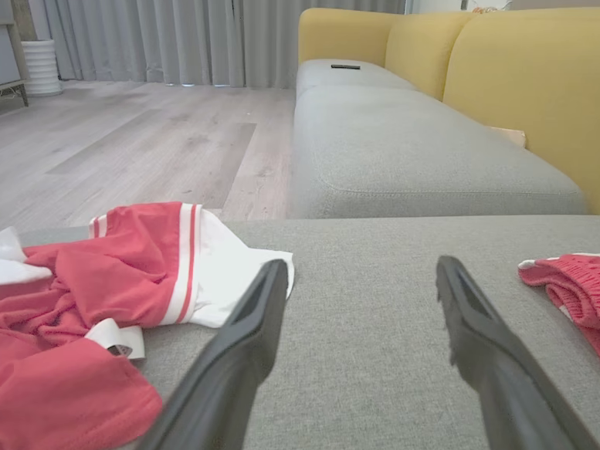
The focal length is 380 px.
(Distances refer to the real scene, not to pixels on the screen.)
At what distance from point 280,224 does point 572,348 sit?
12.65 inches

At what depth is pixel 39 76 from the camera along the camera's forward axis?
9.785 ft

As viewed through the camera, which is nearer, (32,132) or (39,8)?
(32,132)

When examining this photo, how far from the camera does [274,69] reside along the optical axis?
3704 millimetres

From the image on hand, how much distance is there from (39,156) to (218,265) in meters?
1.88

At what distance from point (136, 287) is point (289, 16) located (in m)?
3.74

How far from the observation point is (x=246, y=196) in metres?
1.46

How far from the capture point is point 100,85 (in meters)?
3.56

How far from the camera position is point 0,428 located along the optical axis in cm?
19.0

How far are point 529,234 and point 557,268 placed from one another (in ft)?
0.51

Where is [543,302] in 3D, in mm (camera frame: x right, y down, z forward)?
(207, 67, 291)

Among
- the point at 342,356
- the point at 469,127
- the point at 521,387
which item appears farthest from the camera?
the point at 469,127

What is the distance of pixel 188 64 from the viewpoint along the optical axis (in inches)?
144.86

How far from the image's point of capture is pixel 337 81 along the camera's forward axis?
1.63m

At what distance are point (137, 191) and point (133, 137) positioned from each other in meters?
0.76

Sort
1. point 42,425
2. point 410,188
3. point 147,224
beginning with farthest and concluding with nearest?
point 410,188, point 147,224, point 42,425

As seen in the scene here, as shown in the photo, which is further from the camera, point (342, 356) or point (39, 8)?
point (39, 8)

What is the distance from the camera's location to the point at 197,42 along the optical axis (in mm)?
3585

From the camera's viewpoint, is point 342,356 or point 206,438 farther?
point 342,356

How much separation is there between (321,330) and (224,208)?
1119 millimetres

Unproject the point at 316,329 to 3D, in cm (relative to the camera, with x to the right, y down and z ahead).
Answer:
(1.2, 7.8, 27.8)

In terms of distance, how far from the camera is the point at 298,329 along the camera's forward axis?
0.28 metres

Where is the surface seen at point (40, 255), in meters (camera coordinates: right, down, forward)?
(-0.183, 0.022, 0.294)
